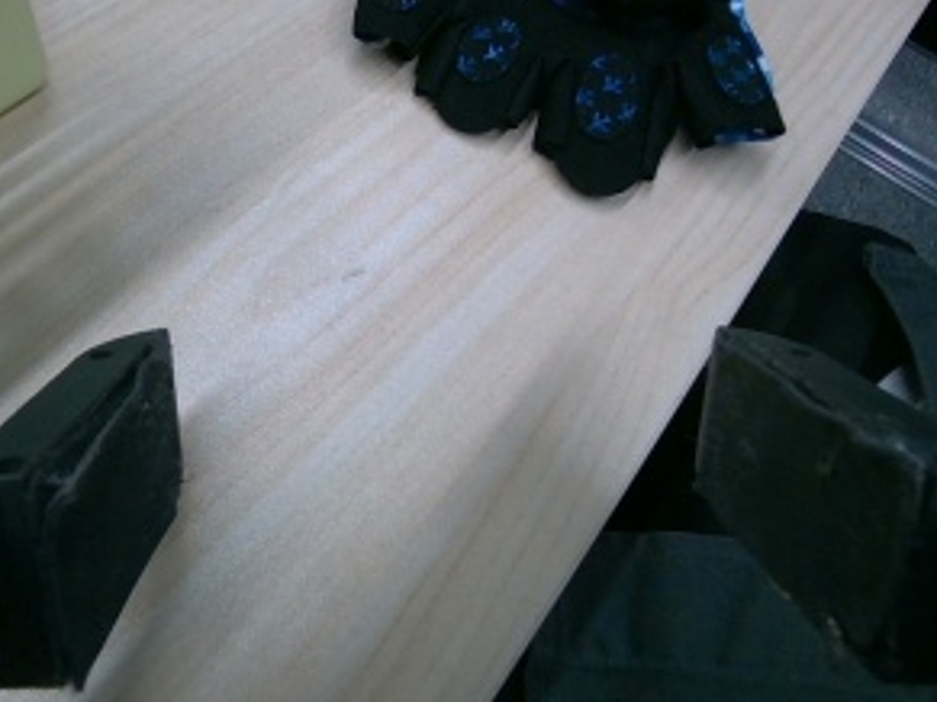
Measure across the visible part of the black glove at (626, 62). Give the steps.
Physical span ≈ 7.3 cm
Endpoints: (416, 62), (764, 62)
Span in pixels = 764 - 416 = 348 px
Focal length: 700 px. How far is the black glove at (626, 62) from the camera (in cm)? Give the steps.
Distance = focal length · physical span / span in pixels = 700 · 7.3 / 348 = 14.7 cm
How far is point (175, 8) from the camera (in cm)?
14.7
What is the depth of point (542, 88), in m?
0.143
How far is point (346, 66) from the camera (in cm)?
14.7
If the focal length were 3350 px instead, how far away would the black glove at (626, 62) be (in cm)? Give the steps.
Distance = focal length · physical span / span in pixels = 3350 · 7.3 / 348 = 70.3 cm
